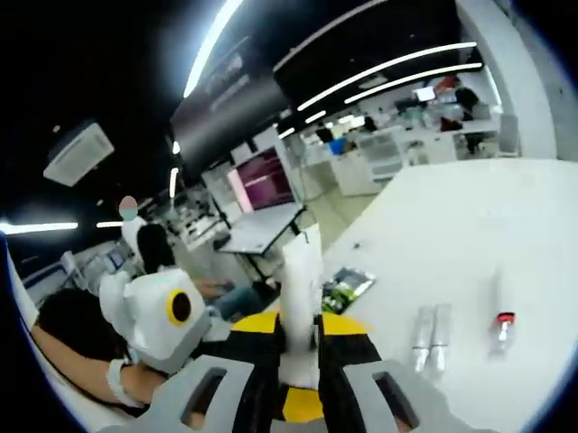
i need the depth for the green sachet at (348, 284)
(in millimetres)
The depth is 422 millimetres.

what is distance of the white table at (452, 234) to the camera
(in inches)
Somewhere near 14.9 inches.

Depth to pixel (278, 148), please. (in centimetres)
About 60.5 centimetres.

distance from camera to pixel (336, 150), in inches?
Estimated at 110.9 inches.

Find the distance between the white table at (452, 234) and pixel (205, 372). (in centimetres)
Approximately 53.7 centimetres.

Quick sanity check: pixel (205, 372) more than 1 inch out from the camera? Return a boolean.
True

